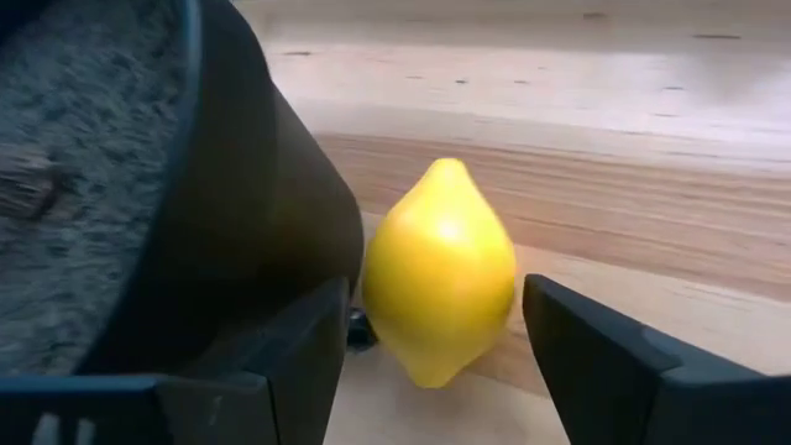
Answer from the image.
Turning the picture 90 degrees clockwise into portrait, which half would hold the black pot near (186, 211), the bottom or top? Top
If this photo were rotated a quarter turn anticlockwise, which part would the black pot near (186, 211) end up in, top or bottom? Bottom
